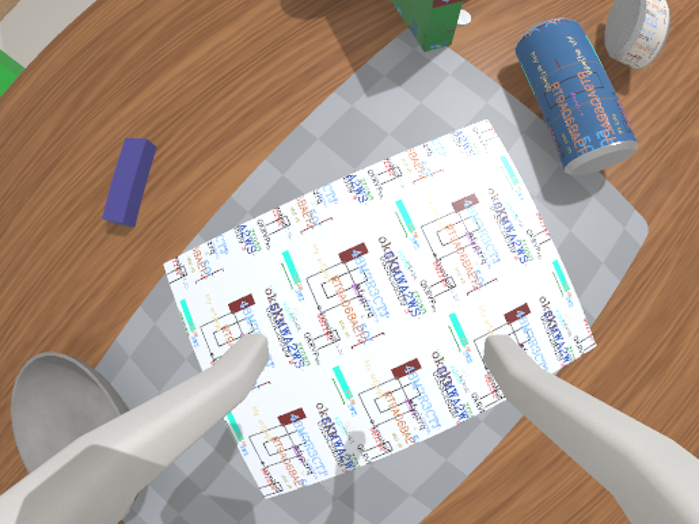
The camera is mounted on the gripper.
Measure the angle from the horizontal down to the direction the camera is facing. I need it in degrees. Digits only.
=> 82
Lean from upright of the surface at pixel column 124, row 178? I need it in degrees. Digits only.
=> 90
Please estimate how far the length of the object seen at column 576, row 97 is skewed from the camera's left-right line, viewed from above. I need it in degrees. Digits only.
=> 76
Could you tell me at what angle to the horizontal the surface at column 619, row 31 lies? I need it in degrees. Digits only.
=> 90
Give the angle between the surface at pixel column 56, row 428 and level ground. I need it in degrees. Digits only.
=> 37
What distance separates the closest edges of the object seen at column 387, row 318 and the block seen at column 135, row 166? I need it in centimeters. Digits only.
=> 4.6
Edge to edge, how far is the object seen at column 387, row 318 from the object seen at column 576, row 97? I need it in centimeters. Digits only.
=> 3.5
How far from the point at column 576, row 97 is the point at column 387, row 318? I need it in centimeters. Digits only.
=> 21.8
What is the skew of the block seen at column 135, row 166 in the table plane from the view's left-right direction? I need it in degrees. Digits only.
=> 80
